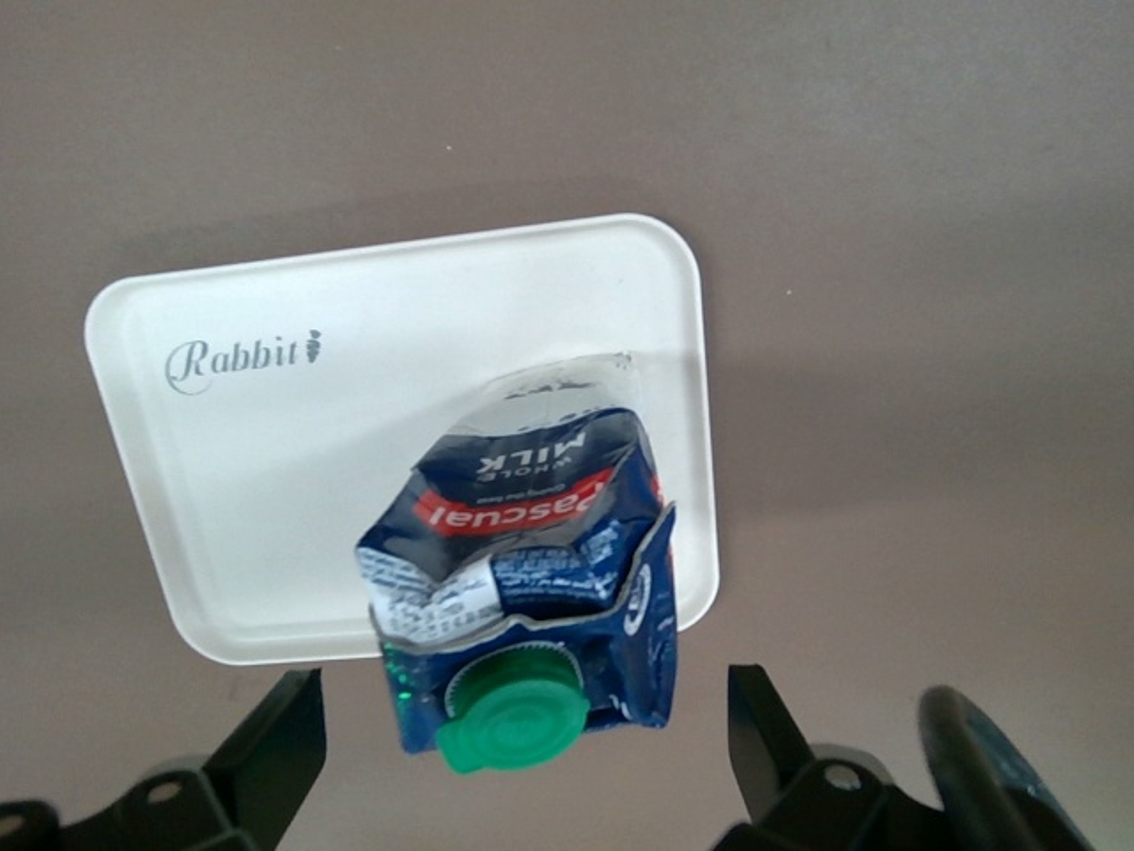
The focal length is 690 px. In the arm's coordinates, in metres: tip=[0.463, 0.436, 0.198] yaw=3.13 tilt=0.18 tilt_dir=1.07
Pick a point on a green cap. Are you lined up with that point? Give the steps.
Green cap: pixel (518, 704)
Spot straight below the gripper: (526, 677)
Error right in the image: about 0.000 m
Error up in the image: about 0.003 m
Image right, in the arm's axes = (cos(yaw), sin(yaw)) = (cos(3.13), sin(3.13)) = (-1.000, 0.012)
Image up, in the arm's axes = (-sin(yaw), cos(yaw)) = (-0.012, -1.000)
Move = error right * image right + error up * image up = 0.000 * (-1.000, 0.012) + 0.003 * (-0.012, -1.000) = (0.000, -0.003) m
Target = tip + move = (0.463, 0.436) + (0.000, -0.003) = (0.463, 0.433) m
Distance to move = sqrt(0.000^2 + (-0.003)^2) = 0.003 m
Lined up (within 0.02 m)? 0.003 < 0.02, so yes
